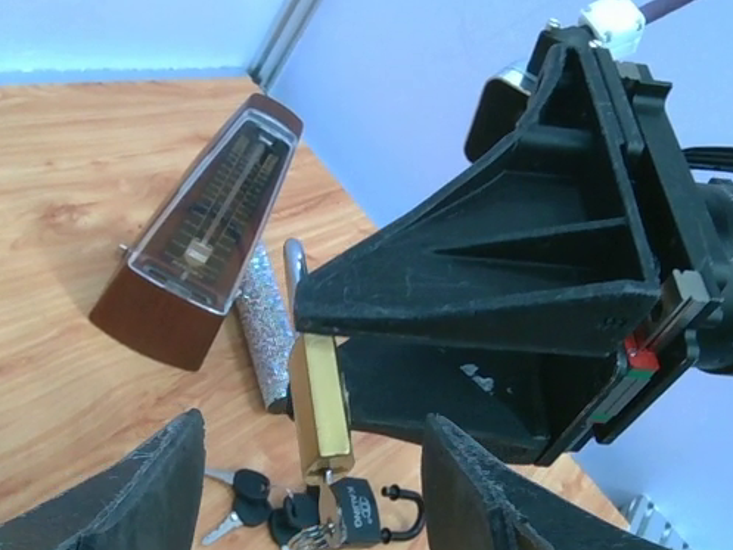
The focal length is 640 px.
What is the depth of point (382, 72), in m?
0.775
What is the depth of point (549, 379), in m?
0.191
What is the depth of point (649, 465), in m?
0.741
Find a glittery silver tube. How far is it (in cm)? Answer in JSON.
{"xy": [261, 304], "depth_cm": 53.8}
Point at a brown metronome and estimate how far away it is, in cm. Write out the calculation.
Pixel: (165, 303)
Edges: (165, 202), (251, 253)
Size in the image = √((251 - 165)² + (253 - 202)²) = 100 px
Actual size ≈ 6.6 cm
Distance = focal length · actual size / size in the image = 640 · 6.6 / 100 = 42.2 cm
